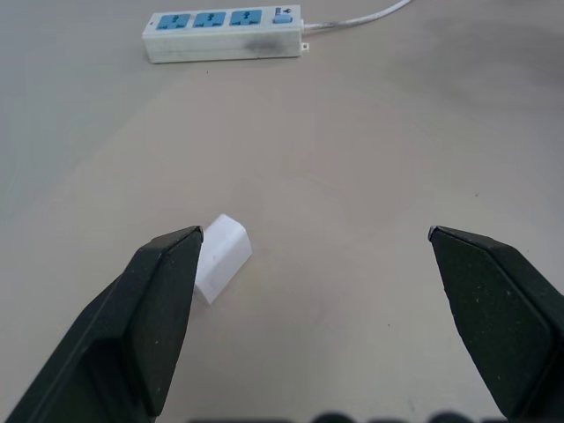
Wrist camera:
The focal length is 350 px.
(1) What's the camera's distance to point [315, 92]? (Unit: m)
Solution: 0.310 meters
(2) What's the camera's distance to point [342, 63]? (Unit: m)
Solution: 0.331 meters
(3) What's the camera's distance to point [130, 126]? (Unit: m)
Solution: 0.305 meters
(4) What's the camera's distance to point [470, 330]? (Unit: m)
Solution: 0.081 meters
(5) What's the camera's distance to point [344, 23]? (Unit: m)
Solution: 0.365 meters
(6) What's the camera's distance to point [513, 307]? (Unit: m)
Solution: 0.066 meters
